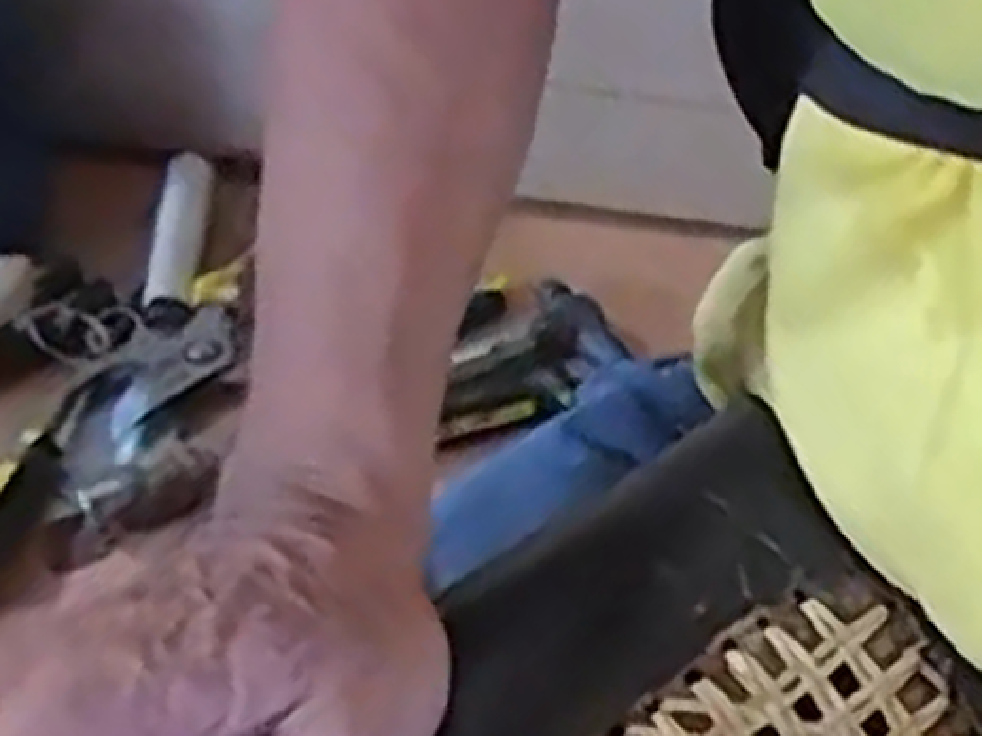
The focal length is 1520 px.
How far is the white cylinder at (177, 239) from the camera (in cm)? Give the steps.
Opposite edges: (192, 153), (162, 327)
Physical size ~ 8.1 cm
Size in pixels = sqrt((192 - 162)**2 + (327 - 153)**2) = 177 px
Depth = focal length * physical size / size in pixels = 1520 * 8.1 / 177 = 69.6 cm
